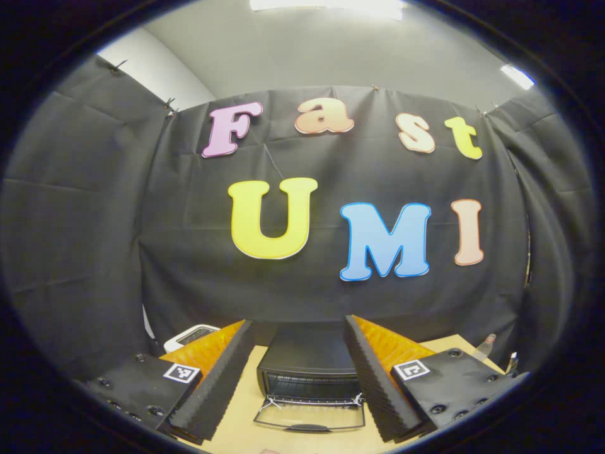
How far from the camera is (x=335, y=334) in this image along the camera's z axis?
1.769 feet

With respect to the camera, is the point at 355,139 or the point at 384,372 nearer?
the point at 384,372

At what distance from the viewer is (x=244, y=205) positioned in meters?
0.762

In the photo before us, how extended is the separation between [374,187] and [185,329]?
1122mm

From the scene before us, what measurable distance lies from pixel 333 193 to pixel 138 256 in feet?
3.163

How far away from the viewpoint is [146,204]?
78.7 cm

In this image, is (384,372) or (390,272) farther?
(390,272)

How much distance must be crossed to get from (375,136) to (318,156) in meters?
0.272

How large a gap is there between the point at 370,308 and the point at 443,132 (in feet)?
3.163

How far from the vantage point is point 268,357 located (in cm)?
40.1

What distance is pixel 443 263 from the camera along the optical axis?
658 millimetres

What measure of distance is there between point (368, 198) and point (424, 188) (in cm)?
25.6

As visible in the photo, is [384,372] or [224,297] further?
[224,297]

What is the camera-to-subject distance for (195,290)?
74.5 cm

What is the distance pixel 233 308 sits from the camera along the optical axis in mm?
728

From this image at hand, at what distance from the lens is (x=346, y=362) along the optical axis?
372mm

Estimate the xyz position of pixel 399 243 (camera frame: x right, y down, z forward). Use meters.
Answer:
(0.364, 0.070, 0.689)

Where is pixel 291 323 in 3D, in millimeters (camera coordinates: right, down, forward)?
(-40, 428, 704)

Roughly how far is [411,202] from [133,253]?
125.8cm

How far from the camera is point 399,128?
0.723 m

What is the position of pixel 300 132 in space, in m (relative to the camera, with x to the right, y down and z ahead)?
(-0.004, -0.460, 0.775)
